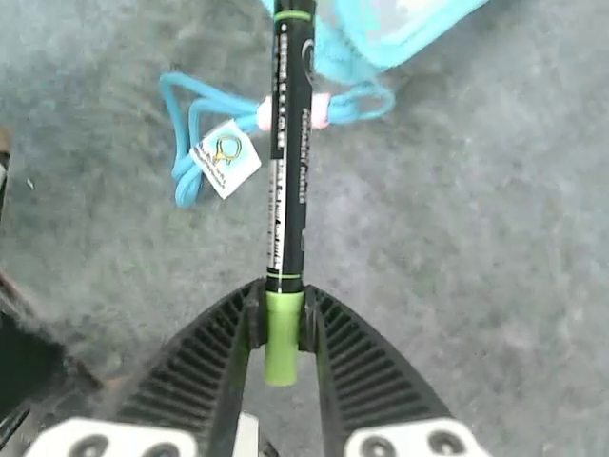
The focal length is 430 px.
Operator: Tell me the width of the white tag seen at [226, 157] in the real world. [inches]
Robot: 1.3 in
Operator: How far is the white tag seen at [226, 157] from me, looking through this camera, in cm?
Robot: 24.5 cm
